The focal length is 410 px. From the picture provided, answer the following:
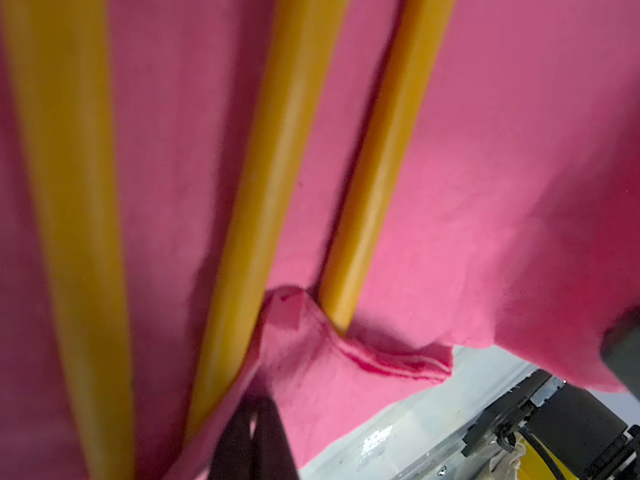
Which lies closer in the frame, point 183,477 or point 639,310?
point 183,477

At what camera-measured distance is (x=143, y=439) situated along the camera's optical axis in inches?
2.98

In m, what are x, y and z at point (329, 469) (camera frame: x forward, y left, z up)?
(0.188, -0.002, -0.090)

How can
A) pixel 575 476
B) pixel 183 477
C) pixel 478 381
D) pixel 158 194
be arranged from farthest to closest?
pixel 575 476, pixel 478 381, pixel 183 477, pixel 158 194

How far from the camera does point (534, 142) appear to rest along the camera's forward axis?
8.9 cm

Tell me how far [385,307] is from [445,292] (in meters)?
0.020

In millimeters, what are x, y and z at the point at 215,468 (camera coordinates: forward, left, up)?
(75, 19, -38)

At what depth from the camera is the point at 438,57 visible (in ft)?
0.213

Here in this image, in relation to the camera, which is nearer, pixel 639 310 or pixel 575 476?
pixel 639 310

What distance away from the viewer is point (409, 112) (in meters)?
0.064

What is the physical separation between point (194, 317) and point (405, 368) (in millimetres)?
69

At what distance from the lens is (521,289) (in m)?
0.124

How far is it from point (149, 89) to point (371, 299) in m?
0.071

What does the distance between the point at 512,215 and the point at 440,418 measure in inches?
7.96

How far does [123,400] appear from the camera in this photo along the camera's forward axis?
63mm

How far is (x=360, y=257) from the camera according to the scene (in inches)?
3.10

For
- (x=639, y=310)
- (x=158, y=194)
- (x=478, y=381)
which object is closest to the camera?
(x=158, y=194)

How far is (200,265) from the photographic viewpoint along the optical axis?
61mm

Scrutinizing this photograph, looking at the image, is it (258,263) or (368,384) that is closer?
(258,263)

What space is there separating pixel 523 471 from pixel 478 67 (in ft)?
2.611

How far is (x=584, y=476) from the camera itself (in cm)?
40.1

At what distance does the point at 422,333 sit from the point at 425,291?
0.66 inches

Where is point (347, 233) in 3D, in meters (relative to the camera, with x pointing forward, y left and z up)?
(0.076, -0.004, 0.001)
